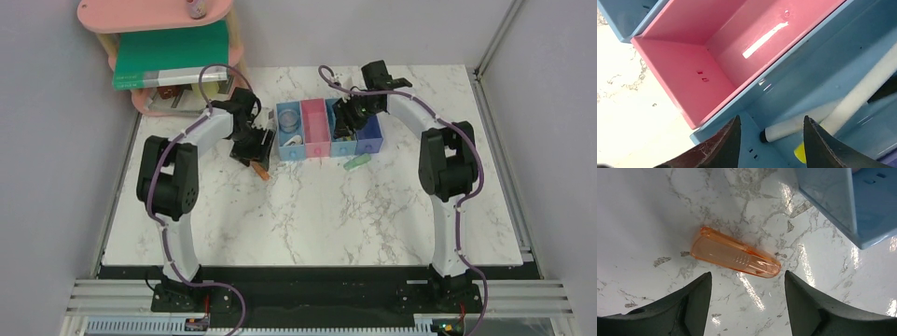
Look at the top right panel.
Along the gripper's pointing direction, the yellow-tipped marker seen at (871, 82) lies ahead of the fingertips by 3.3 cm.
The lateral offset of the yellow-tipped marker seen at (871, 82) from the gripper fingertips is 7.2 cm right.
